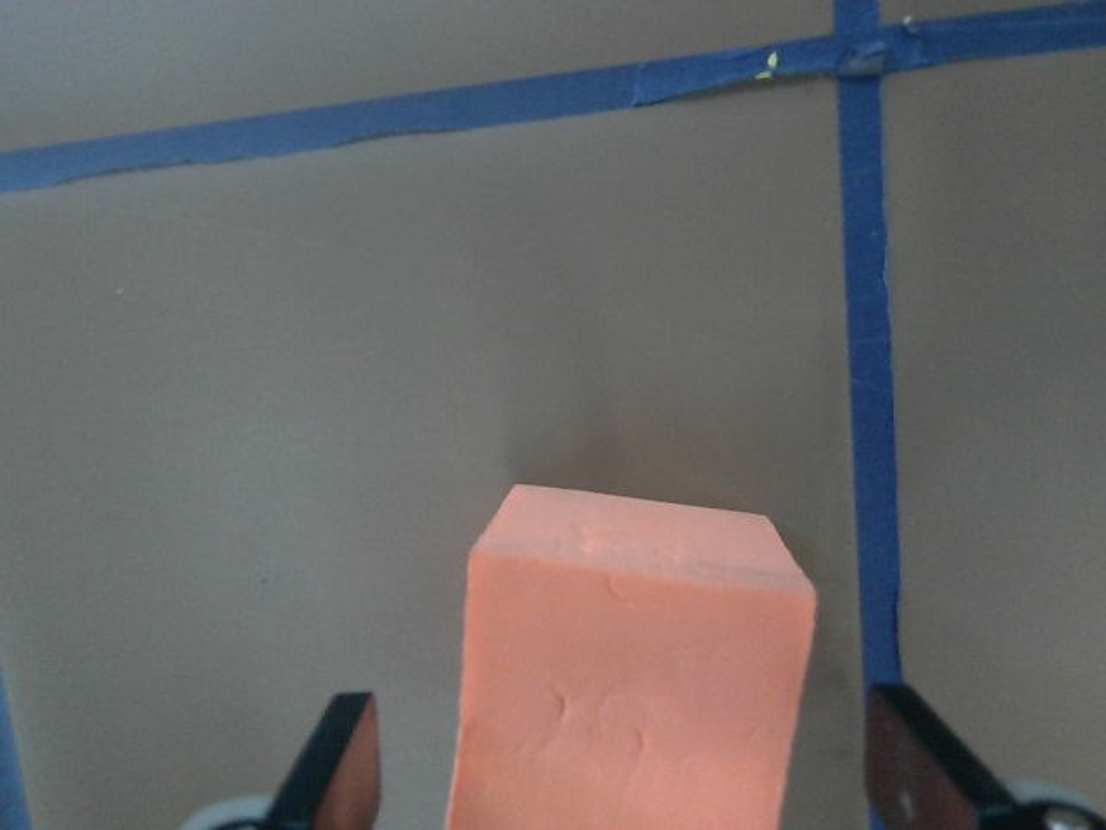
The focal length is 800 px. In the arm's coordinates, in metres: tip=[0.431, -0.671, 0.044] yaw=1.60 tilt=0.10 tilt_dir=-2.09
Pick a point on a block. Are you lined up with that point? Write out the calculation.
Block: at (640, 630)
Spot straight below the gripper: (616, 706)
Offset right in the picture ≈ 0.006 m
Offset up in the picture ≈ 0.022 m
Picture right, in the arm's axes = (cos(yaw), sin(yaw)) = (cos(1.60), sin(1.60)) = (-0.029, 1.000)
Picture up, in the arm's axes = (-sin(yaw), cos(yaw)) = (-1.000, -0.029)
Move = offset right · picture right + offset up · picture up = 0.006 · (-0.029, 1.000) + 0.022 · (-1.000, -0.029) = (-0.022, 0.005) m
Target = tip + move = (0.431, -0.671) + (-0.022, 0.005) = (0.409, -0.666) m
Distance to move = √((-0.022)² + 0.005²) = 0.023 m
Lined up (within 0.02 m)? 0.023 ≥ 0.02, so no
